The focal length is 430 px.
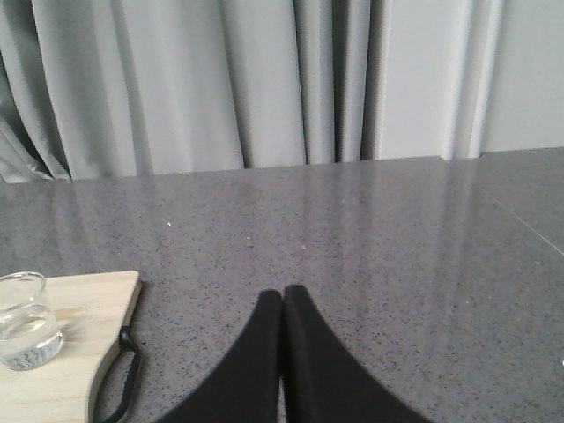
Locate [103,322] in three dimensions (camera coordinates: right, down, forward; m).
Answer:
(-0.159, 0.105, 0.380)

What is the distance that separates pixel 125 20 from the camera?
64.9 cm

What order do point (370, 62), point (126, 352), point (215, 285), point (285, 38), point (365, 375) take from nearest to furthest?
point (365, 375) → point (126, 352) → point (215, 285) → point (285, 38) → point (370, 62)

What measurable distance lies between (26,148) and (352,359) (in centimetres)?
77.1

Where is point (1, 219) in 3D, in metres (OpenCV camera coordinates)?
(-0.397, 0.024, 0.609)

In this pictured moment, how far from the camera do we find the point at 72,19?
64.5 centimetres

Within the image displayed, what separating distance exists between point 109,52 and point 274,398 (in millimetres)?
710

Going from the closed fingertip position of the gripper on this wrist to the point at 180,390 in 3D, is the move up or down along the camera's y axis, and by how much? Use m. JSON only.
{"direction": "down", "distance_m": 0.112}

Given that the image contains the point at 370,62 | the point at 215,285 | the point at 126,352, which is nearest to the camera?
the point at 126,352

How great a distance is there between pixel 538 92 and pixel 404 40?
0.864 ft

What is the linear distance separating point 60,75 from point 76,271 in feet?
1.117

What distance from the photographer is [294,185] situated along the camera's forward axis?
682 mm

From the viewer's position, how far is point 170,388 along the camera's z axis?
336 mm

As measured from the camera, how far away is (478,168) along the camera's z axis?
0.714 metres

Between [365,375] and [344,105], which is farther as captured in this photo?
[344,105]

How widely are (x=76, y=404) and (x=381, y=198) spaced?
0.454m

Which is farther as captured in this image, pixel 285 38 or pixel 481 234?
pixel 285 38

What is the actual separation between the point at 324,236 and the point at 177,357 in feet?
0.781

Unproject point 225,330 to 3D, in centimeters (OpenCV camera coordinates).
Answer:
(-5.4, 11.5, 39.1)

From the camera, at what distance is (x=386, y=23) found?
67.1 cm

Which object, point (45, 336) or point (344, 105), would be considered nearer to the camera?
point (45, 336)

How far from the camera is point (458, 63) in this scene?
69.7 cm

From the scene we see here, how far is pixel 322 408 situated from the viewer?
0.212 ft

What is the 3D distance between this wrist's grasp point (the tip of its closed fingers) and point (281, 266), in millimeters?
365

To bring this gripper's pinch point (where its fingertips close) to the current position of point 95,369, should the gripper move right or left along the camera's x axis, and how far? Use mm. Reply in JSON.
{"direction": "left", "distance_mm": 145}

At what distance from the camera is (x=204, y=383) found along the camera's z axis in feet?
0.240

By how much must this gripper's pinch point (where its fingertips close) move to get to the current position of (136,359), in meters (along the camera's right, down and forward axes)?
(-0.121, 0.094, 0.233)
